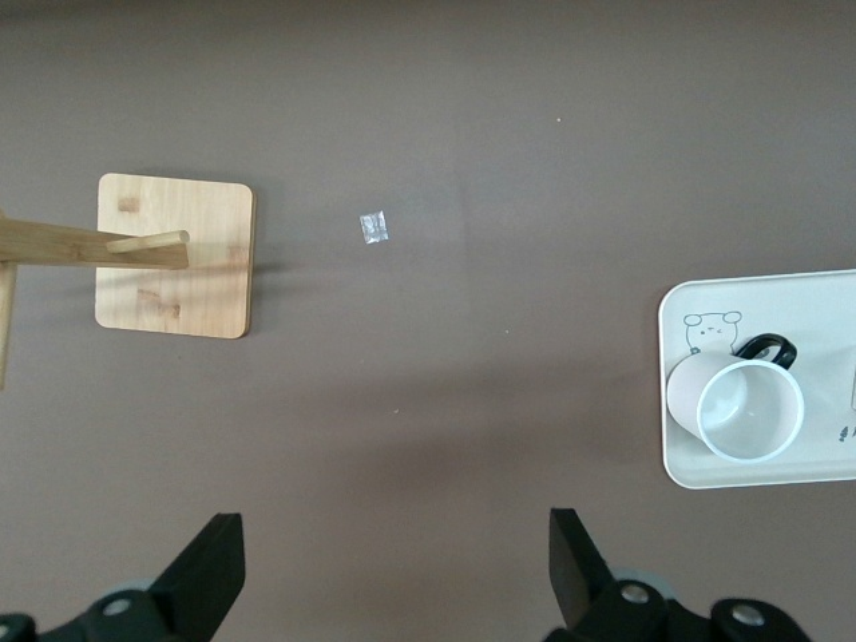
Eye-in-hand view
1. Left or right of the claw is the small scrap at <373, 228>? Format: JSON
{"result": "left"}
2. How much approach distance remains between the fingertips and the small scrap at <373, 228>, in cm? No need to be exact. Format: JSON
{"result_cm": 38}
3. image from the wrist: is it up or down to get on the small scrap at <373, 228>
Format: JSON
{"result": "up"}
